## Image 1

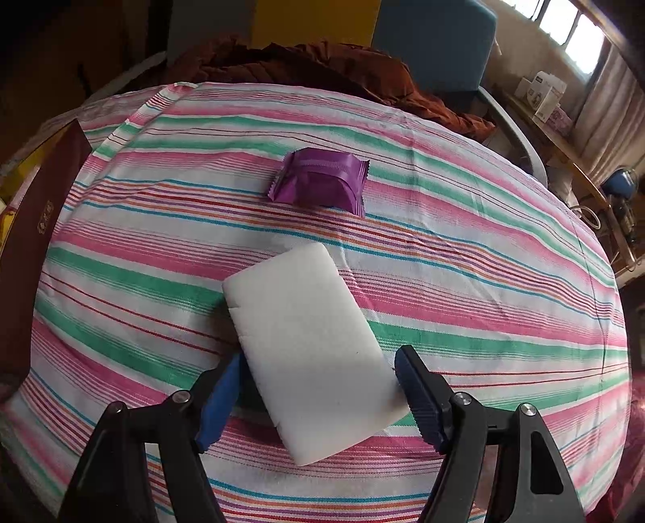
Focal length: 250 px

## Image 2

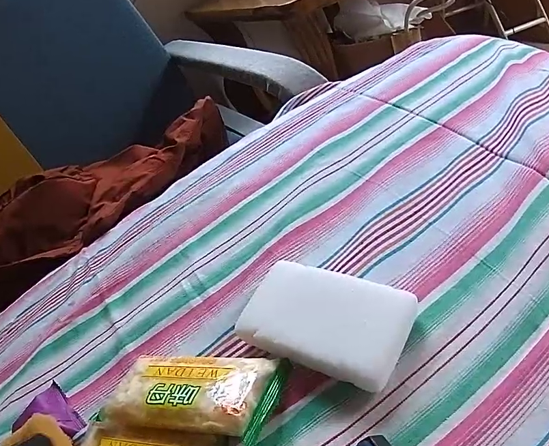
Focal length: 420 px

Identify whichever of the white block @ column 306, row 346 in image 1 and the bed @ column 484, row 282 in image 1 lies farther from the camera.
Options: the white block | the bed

the bed

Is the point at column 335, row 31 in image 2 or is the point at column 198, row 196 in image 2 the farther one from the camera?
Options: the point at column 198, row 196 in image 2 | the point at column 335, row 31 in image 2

the point at column 335, row 31 in image 2

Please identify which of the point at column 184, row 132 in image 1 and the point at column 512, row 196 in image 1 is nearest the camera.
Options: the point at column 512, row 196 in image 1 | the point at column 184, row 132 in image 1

the point at column 184, row 132 in image 1

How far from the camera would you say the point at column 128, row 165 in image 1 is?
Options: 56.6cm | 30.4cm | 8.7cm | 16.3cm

16.3cm

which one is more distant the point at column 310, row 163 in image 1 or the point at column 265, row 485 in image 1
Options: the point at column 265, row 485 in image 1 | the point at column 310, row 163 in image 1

the point at column 310, row 163 in image 1

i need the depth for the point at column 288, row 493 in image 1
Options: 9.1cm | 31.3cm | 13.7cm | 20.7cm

9.1cm

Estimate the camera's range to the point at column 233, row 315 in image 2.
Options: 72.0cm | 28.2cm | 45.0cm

28.2cm

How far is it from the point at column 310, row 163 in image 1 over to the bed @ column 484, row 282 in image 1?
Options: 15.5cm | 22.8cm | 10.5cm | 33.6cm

15.5cm

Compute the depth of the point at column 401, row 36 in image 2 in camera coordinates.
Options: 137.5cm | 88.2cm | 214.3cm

88.2cm

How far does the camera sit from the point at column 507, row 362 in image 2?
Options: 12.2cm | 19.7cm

19.7cm

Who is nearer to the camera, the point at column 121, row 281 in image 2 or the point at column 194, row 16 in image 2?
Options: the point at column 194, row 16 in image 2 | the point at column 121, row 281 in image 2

the point at column 121, row 281 in image 2

